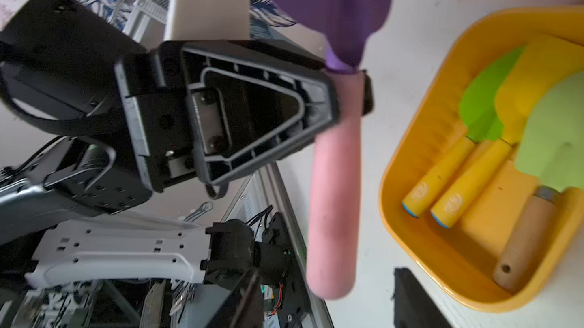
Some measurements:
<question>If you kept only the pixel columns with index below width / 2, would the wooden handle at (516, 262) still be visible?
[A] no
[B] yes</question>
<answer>A</answer>
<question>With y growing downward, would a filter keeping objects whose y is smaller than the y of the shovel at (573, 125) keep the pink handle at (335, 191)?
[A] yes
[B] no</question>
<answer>B</answer>
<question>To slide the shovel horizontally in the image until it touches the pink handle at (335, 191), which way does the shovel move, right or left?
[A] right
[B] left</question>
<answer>B</answer>
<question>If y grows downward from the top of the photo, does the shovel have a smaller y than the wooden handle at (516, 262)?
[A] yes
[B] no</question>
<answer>A</answer>
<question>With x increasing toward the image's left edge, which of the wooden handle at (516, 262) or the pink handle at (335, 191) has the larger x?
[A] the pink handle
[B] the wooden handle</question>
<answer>A</answer>
